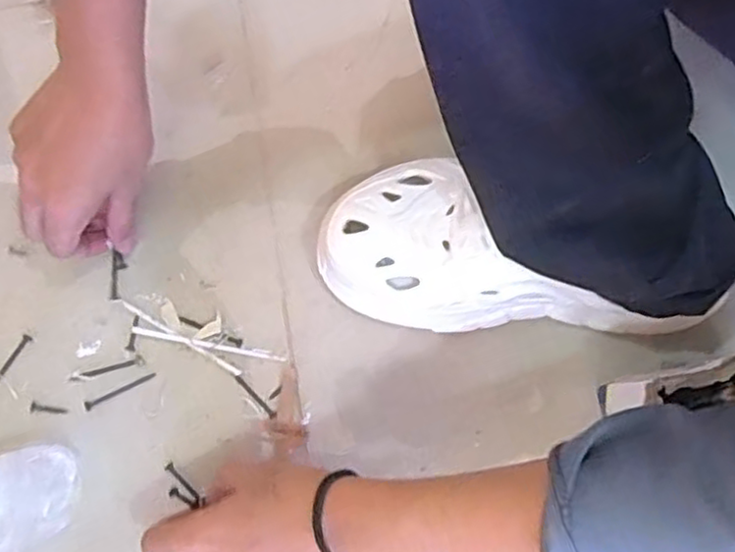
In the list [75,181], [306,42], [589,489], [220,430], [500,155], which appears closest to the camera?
[589,489]

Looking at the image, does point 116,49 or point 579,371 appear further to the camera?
point 579,371

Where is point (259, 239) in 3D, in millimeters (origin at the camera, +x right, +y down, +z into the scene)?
(-77, -26, 497)

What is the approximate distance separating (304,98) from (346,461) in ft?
0.86

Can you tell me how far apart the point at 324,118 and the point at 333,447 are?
0.23 m

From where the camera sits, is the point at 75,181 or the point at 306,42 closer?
the point at 75,181

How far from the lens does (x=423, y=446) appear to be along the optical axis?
0.47 m

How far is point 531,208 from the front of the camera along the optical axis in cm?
37.1

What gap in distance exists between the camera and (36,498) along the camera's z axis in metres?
0.43

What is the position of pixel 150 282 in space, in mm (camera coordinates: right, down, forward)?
(-150, 4, 486)

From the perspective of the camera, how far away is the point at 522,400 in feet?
1.54

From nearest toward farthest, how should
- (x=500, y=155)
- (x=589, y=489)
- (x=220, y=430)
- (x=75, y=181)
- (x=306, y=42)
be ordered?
(x=589, y=489) < (x=500, y=155) < (x=75, y=181) < (x=220, y=430) < (x=306, y=42)

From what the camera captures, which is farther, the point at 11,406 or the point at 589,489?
the point at 11,406

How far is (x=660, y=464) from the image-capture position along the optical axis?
267 mm

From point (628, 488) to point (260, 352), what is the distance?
0.28 m

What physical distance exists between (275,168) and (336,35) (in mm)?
114

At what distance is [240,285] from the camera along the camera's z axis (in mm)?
487

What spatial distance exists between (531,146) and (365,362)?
0.630 ft

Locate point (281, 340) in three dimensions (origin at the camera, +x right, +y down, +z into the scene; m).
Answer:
(-0.059, 0.044, 0.476)

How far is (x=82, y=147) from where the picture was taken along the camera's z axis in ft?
1.32

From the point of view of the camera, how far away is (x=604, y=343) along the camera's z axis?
0.47 metres

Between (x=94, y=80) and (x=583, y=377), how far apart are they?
356 millimetres

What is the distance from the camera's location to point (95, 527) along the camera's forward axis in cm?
45.2
